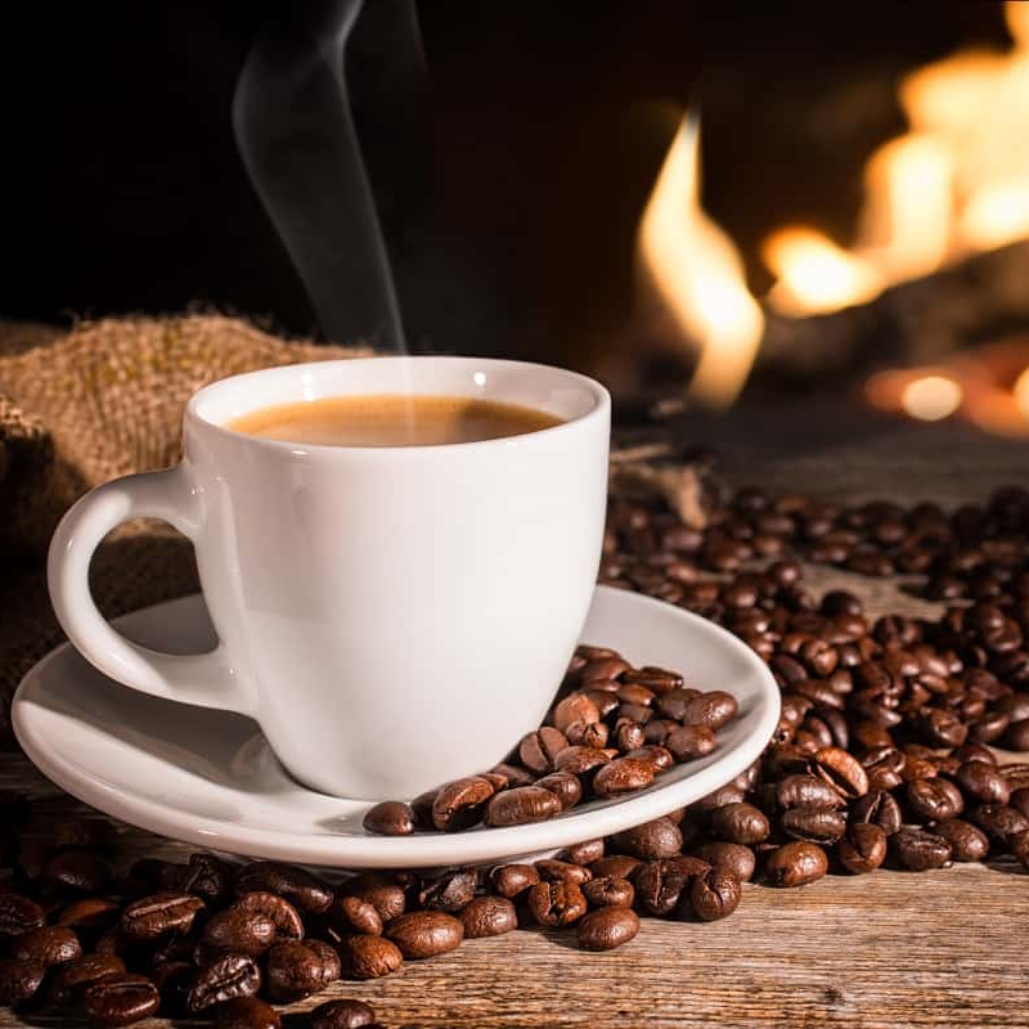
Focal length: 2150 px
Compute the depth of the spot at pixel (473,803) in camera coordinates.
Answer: 327 mm.
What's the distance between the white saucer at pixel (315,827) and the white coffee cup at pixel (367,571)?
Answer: 42 mm.
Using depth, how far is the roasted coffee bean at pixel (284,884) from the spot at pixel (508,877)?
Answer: 34 mm.
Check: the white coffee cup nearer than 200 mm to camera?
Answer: No.
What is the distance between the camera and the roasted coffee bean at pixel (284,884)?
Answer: 325 mm.
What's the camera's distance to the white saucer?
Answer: 332 mm.
